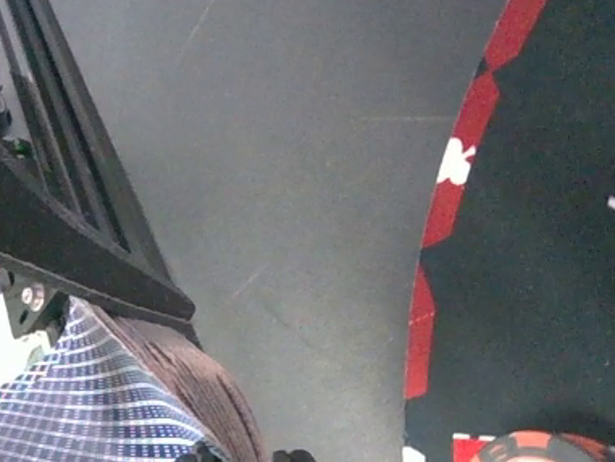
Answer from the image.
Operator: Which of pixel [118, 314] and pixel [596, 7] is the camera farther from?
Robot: Pixel [596, 7] sits farther back.
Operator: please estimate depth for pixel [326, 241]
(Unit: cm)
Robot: The camera is 23 centimeters from pixel [326, 241].
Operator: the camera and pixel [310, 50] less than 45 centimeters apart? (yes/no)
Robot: yes
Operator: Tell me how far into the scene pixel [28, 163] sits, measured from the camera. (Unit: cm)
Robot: It's about 38 centimeters away.
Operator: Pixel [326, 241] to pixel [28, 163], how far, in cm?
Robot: Best guess: 23 centimeters.
